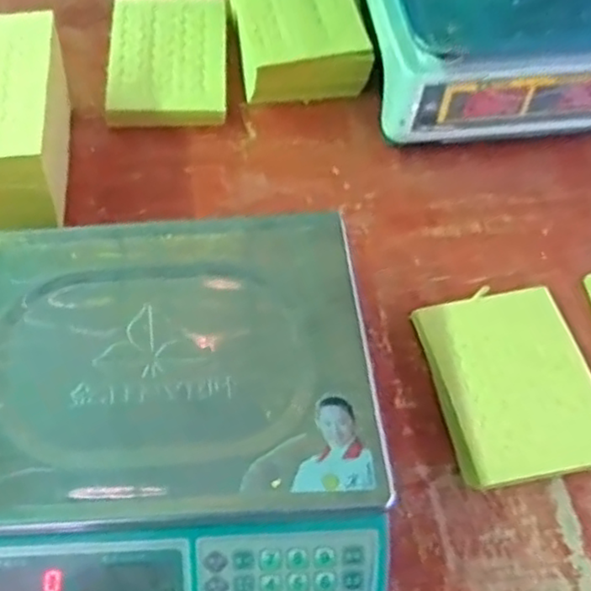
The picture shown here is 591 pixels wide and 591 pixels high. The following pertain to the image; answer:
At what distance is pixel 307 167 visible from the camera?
27.04 inches

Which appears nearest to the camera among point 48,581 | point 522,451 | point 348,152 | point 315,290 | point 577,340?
point 48,581

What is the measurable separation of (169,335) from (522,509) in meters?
0.305

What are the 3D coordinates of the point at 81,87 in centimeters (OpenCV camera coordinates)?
(-22.1, -20.4, 69.7)

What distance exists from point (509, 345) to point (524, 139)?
0.770ft

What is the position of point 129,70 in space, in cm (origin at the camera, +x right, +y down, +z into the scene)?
(-17.1, -21.6, 69.7)

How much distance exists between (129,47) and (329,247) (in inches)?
13.71

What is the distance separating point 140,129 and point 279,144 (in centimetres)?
13.5

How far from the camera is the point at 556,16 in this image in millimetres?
687

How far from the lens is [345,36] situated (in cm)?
71.1

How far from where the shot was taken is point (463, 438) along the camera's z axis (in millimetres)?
551

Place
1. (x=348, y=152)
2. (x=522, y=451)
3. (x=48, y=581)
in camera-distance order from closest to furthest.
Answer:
(x=48, y=581)
(x=522, y=451)
(x=348, y=152)

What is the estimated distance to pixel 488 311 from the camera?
23.85 inches

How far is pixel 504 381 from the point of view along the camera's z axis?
1.910 feet

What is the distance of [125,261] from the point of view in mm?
481

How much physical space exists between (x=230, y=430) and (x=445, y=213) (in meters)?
0.339

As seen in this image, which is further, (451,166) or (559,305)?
(451,166)

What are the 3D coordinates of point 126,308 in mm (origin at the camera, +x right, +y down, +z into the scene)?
(-121, 9, 464)

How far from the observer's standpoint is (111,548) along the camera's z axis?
0.392 m

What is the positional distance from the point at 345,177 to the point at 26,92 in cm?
29.7

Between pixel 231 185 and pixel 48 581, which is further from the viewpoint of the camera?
pixel 231 185

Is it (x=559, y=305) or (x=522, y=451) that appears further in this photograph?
(x=559, y=305)

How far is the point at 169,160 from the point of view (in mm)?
670
